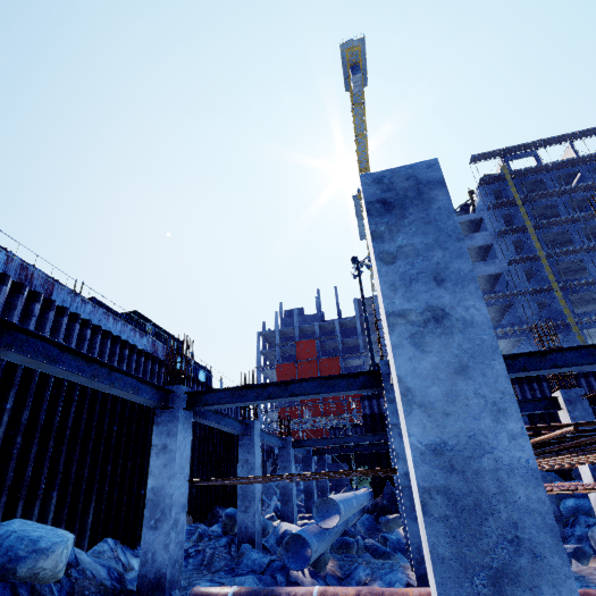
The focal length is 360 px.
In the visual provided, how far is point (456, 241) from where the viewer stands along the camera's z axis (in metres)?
2.56

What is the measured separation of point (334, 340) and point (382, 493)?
48.1m

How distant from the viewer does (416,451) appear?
2018 mm

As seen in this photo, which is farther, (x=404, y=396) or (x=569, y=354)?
(x=569, y=354)

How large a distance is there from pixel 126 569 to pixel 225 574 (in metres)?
2.52

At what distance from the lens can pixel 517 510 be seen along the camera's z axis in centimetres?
180

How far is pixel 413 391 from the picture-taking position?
217 cm

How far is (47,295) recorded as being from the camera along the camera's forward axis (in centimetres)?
1332

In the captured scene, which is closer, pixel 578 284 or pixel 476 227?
pixel 578 284

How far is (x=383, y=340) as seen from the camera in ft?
219

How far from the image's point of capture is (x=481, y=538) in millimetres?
1779

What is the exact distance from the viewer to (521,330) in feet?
127

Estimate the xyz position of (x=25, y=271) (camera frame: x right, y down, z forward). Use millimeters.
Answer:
(-9696, -898, 12616)

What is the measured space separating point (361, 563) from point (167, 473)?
6867 millimetres

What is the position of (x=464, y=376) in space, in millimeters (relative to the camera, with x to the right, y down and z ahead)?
(973, 465, 2144)

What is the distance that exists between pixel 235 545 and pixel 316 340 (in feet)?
186

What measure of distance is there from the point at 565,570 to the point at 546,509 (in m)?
0.25

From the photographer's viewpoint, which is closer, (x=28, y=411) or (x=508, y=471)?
(x=508, y=471)

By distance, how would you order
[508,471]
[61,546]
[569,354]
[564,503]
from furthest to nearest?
[564,503]
[569,354]
[61,546]
[508,471]

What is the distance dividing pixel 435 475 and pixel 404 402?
407 mm

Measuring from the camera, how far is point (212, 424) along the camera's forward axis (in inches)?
386

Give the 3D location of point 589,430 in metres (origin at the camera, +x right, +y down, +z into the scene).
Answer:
(2.12, 0.97, 2.68)

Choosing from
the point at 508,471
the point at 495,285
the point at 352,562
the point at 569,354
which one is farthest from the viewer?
the point at 495,285
